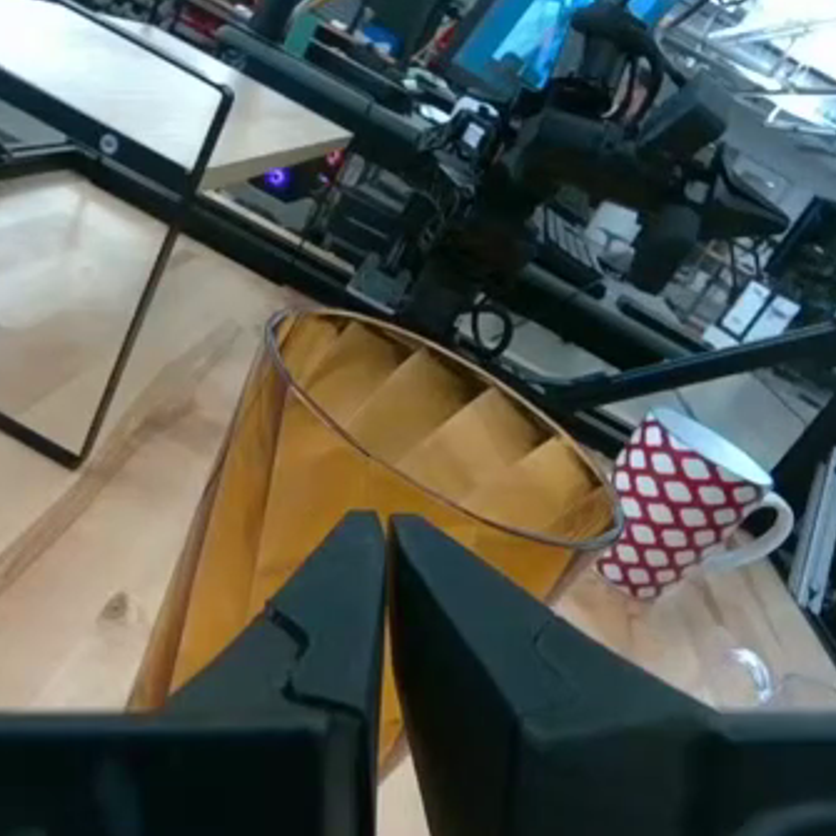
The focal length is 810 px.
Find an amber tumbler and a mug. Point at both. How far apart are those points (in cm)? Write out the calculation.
Amber tumbler: pixel (380, 425), depth ≈ 19.9 cm
Mug: pixel (690, 482), depth ≈ 53.1 cm
Gap in the image plane ≈ 23.7 cm
Depth gap = 53.1 - 19.9 = 33.2 cm
Straight-line distance = √(gap in the image plane² + depth gap²) = √(23.7² + 33.2²) = 40.8 cm
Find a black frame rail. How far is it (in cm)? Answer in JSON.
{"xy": [101, 143], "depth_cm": 33.2}
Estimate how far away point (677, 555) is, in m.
0.552
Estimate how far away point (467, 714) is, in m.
0.069
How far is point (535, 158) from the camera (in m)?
0.631
